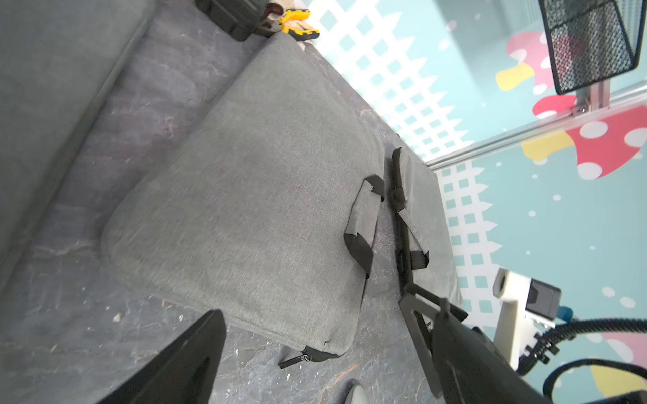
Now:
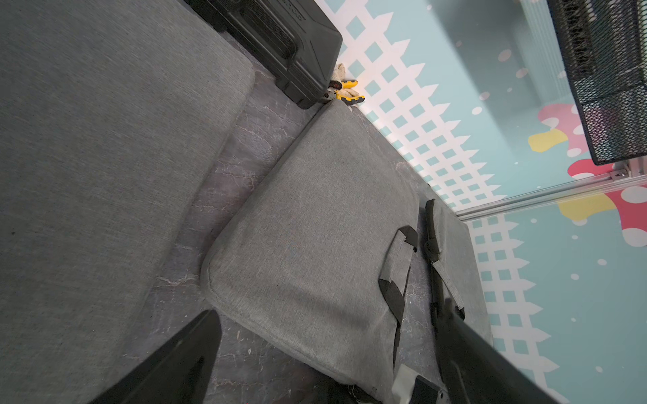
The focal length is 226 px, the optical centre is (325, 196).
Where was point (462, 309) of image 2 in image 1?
[427, 253]
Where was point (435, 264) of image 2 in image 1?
[401, 212]
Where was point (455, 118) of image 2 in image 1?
[421, 55]
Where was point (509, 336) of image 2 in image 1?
[472, 273]
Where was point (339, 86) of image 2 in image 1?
[280, 11]
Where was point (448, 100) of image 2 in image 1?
[412, 33]
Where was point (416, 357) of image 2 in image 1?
[381, 302]
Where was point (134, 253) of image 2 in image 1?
out of view
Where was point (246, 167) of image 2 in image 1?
[159, 110]
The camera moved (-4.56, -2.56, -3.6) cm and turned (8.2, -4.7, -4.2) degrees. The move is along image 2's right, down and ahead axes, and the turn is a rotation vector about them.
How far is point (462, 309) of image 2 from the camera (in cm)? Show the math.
Match in image 1: (427, 253)
Lens distortion: small, but non-square pixels can throw off triangulation
Depth by eye ≈ 50.0 cm
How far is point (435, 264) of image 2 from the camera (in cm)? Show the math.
Match in image 1: (401, 212)
Lens distortion: small
Without the rotation = (401, 212) rotated by (-8.2, 4.7, 4.2) degrees = (422, 253)
Shift in x = 422 - 435 = -13 px
Pixels from centre = 422 - 325 = 97 px
Depth = (focal length × move right - pixels from centre × move ahead) / shift = (226 × (-4.56) - 97 × (-3.6)) / (-13) = (-1030.56 - (-349.2)) / (-13) = -681.36 / (-13) = 52.4 cm
